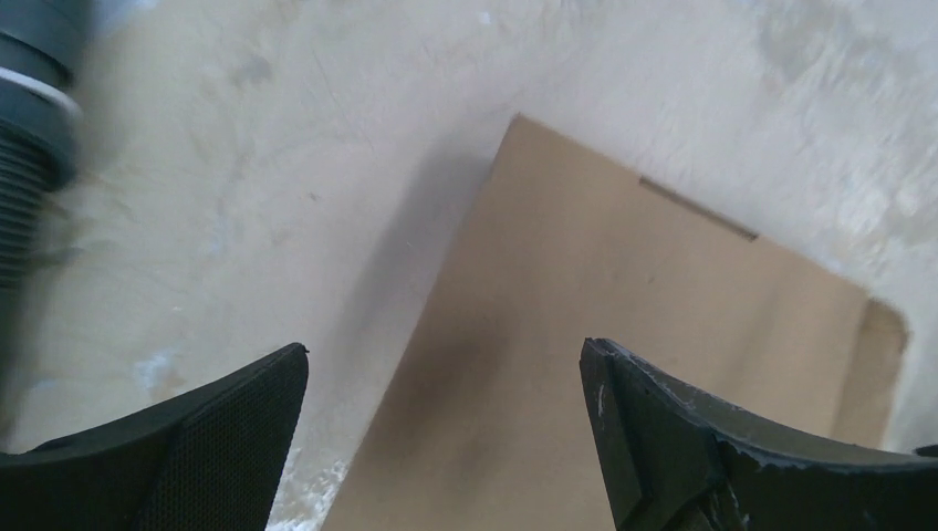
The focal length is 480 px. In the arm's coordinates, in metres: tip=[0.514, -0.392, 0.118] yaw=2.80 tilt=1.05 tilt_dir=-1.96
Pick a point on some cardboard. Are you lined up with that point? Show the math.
Cardboard: at (591, 257)
Going straight down, the gripper lands at: (446, 351)
Gap right in the image ≈ 0.059 m
Gap up in the image ≈ 0.039 m
Image right, in the arm's axes = (cos(yaw), sin(yaw)) = (cos(2.80), sin(2.80)) = (-0.942, 0.335)
Image up, in the arm's axes = (-sin(yaw), cos(yaw)) = (-0.335, -0.942)
Move = gap right * image right + gap up * image up = 0.059 * (-0.942, 0.335) + 0.039 * (-0.335, -0.942) = (-0.069, -0.017) m
Goal = tip + move = (0.514, -0.392) + (-0.069, -0.017) = (0.445, -0.409) m
Length of the move = sqrt((-0.069)^2 + (-0.017)^2) = 0.071 m
Lined up (within 0.02 m)? 0.071 >= 0.02, so no
